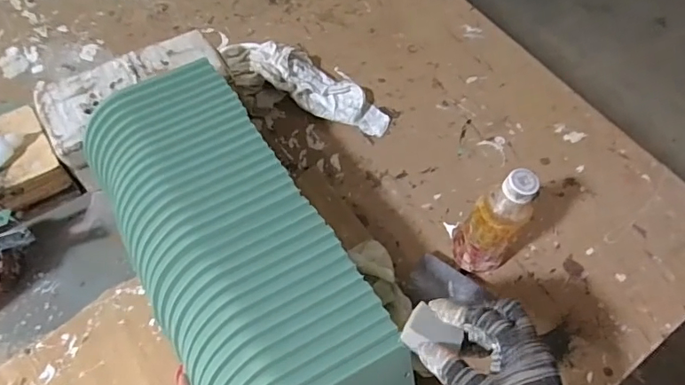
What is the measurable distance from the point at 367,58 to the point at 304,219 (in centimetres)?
39.4

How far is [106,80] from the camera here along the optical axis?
609 millimetres

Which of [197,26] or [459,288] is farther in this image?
[197,26]

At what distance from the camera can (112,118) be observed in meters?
0.545

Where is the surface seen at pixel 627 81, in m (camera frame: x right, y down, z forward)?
(1.204, -0.470, 2.096)

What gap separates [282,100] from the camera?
2.380ft

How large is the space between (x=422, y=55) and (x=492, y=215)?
1.253ft

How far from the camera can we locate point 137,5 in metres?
0.813

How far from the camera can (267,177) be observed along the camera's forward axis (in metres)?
0.505

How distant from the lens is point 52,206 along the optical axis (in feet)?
2.041

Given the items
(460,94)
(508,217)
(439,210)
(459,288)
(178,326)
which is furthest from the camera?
(460,94)

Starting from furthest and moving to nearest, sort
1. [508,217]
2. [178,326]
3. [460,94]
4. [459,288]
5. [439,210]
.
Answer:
[460,94] → [439,210] → [459,288] → [508,217] → [178,326]

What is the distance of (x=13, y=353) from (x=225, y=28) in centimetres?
54.3

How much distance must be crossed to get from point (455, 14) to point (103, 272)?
673 mm

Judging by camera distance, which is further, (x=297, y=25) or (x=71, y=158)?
(x=297, y=25)

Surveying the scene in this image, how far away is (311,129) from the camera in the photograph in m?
0.711

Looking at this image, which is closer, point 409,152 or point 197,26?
point 409,152

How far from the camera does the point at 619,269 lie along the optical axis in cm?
61.9

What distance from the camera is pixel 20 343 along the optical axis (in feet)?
1.779

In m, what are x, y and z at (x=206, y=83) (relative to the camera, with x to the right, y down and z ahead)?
(-0.156, -0.124, 0.565)

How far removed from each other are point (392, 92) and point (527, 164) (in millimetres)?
221

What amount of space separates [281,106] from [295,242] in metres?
0.308

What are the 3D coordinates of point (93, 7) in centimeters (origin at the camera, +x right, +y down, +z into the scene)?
(-40.4, -30.0, 80.1)
